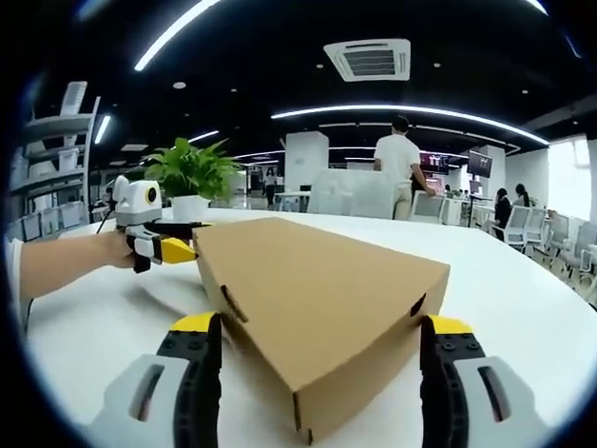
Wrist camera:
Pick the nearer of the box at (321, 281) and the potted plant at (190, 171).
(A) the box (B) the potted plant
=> (A)
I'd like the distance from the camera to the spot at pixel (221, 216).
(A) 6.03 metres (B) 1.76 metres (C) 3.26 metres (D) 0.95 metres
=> (D)
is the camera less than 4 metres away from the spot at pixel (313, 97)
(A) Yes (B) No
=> (A)
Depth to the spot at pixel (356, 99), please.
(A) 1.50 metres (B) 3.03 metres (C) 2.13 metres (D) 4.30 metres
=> (B)
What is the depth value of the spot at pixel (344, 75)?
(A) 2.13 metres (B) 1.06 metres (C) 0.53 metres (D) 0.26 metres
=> (A)
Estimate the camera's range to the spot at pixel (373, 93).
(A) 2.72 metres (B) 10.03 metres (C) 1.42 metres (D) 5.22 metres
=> (A)
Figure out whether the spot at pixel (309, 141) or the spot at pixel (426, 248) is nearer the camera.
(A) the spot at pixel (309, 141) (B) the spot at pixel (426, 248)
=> (B)
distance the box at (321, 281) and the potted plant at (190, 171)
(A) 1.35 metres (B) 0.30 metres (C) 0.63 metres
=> (C)
